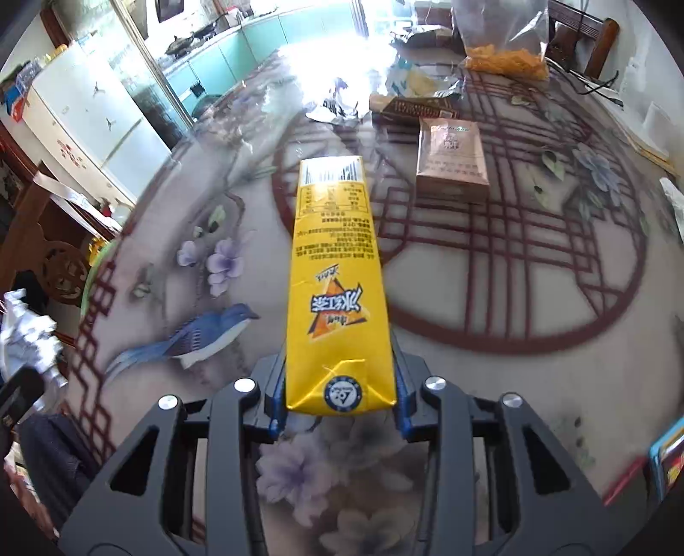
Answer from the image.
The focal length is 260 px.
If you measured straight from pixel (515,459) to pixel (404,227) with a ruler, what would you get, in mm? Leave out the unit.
160
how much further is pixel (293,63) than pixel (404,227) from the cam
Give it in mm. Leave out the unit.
231
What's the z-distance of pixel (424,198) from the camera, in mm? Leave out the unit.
189
